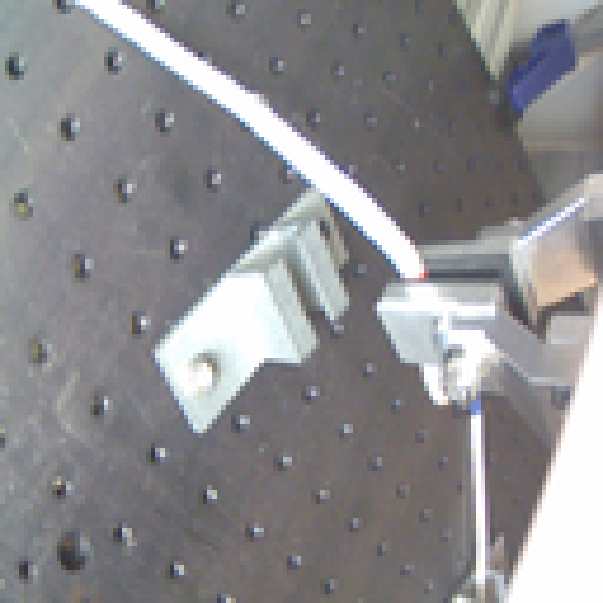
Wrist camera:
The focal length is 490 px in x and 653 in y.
Need depth of the spot at [233, 539] from the camera. Report lengths in millimeters. Tell me briefly. 186 millimetres or so.
The spot at [341, 129] — depth (millimeters)? Tell me briefly. Estimated at 222 millimetres.
How far is the spot at [256, 487] from where the picture was taken (millimeters)? Tell me briefly. About 193 millimetres from the camera.
How much further from the lens than the spot at [270, 459] is the spot at [407, 562] (millimeters)? Answer in a sentence. My estimate is 53 millimetres.
how far away is the spot at [280, 581] from the camera in this shot
Report lengths in millimeters. Tell me briefly. Estimated at 200 millimetres.
What's the camera's distance to the spot at [35, 228] (millimeters)? Tell me briefly. Looks like 144 millimetres.
Estimate the true distance between the spot at [341, 129] and the spot at [270, 459]. Report lengths in millimeters. Tell me briefly. 115 millimetres
